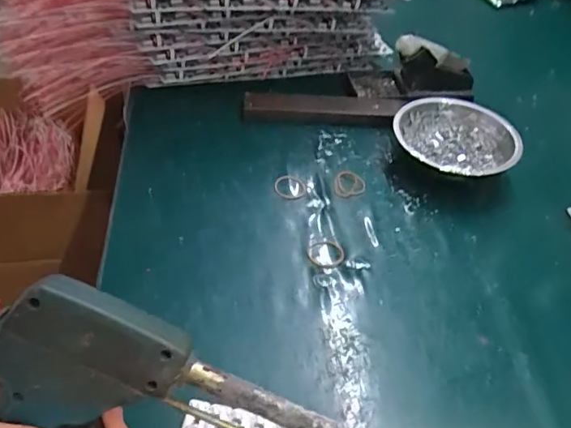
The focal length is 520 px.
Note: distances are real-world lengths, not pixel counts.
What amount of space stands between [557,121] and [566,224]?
217 mm

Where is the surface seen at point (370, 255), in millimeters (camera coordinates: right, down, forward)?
(75, 37, 462)

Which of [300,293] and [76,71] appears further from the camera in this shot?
[76,71]

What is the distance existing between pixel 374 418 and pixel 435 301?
0.121m

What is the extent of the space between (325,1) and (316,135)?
0.149 metres

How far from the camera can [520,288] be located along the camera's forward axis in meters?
0.447

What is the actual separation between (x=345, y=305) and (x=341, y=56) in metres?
0.366

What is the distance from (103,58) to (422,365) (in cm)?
45.3

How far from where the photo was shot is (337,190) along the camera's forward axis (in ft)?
1.691

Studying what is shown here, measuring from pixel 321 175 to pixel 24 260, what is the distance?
55.2 centimetres

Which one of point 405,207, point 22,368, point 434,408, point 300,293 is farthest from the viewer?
point 405,207

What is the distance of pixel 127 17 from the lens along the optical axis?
52.9 cm

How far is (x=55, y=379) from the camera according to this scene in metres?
0.237

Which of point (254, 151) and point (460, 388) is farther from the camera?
point (254, 151)

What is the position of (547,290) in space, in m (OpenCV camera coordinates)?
(0.224, 0.066, 0.447)

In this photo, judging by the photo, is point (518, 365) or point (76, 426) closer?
point (76, 426)

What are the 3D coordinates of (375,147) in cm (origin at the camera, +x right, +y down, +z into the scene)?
(10.0, -7.3, 57.6)

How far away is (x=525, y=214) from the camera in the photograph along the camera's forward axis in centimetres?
50.5

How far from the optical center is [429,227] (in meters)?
0.496

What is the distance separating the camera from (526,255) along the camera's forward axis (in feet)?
1.542

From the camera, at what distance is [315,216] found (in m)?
0.488

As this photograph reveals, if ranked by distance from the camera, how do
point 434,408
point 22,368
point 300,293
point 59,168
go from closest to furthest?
point 22,368 < point 434,408 < point 300,293 < point 59,168

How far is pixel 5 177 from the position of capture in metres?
1.039
